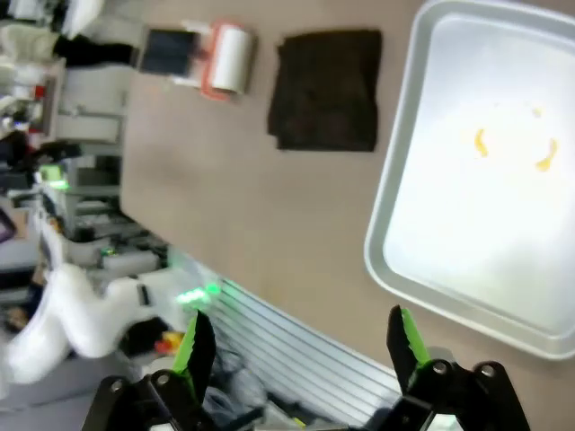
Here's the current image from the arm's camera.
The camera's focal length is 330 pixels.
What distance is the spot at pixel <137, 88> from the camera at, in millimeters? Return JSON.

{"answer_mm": 766}

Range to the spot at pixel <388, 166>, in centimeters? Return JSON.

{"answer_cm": 35.3}

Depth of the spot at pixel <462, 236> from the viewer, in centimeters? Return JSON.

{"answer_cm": 33.0}

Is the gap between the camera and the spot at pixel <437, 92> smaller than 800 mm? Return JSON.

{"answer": true}

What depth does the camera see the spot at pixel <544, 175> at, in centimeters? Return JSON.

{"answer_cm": 26.5}

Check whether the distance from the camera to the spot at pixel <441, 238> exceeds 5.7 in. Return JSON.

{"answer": true}

